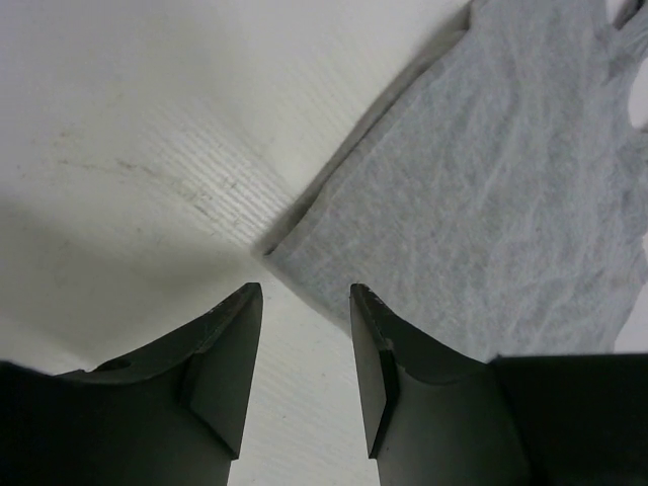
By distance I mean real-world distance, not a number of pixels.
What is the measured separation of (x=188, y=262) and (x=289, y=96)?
79mm

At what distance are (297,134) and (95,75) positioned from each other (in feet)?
0.25

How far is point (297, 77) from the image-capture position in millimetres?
163

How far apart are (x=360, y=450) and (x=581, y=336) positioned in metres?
0.30

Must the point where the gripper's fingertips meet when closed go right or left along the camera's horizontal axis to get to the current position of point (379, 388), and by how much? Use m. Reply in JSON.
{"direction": "right", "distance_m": 0.019}

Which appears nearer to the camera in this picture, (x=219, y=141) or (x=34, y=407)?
(x=34, y=407)

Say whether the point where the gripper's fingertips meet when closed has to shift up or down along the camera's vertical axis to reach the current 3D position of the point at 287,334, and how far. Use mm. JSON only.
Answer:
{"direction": "down", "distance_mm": 23}

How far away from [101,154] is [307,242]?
8.8cm

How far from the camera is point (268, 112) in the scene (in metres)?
0.16

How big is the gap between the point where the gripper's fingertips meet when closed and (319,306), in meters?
0.04

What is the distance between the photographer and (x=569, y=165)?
1.033ft

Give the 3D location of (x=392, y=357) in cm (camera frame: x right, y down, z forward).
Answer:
(1.5, 2.2, 7.8)

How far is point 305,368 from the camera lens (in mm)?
193

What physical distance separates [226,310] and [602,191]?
39.1cm

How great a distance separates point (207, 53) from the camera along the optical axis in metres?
0.14

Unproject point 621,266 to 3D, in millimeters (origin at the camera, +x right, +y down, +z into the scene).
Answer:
(333, 20, 426)

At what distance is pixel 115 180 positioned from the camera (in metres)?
0.13

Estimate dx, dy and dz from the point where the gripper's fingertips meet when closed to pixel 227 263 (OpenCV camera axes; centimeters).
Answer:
(-3.1, -1.0, 1.1)

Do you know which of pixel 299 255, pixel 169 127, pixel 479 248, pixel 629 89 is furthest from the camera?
pixel 629 89

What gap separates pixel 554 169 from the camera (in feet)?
0.99

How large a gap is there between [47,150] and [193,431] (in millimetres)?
98

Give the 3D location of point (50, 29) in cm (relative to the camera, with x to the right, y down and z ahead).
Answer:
(-7.8, -6.4, 11.5)

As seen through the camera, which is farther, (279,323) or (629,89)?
(629,89)

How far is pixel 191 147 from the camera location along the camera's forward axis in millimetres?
144

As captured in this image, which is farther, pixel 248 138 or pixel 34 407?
pixel 248 138

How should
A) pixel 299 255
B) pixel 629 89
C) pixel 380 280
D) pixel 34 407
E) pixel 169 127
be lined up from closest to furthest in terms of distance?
1. pixel 34 407
2. pixel 169 127
3. pixel 299 255
4. pixel 380 280
5. pixel 629 89

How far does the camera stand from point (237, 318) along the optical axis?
4.51 inches
